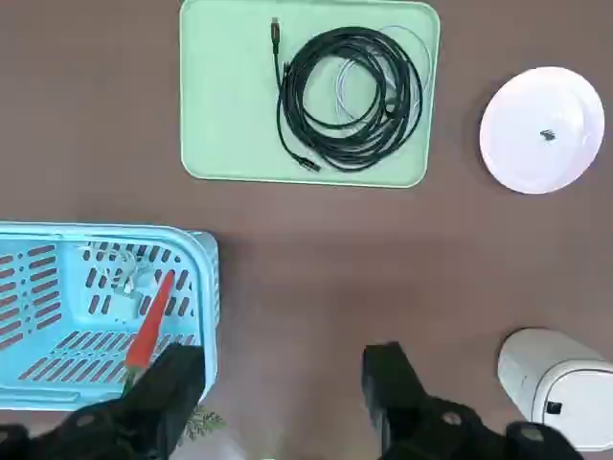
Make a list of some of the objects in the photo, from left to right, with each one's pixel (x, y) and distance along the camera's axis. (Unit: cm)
1. blue plastic basket: [66, 333]; 59.5 cm
2. white cable: [129, 272]; 61.3 cm
3. orange toy carrot: [140, 352]; 51.2 cm
4. green plastic tray: [229, 92]; 55.9 cm
5. white cable: [342, 111]; 56.0 cm
6. black coiled cable: [395, 113]; 54.5 cm
7. white round plate: [544, 127]; 55.7 cm
8. white cylindrical container: [554, 379]; 49.6 cm

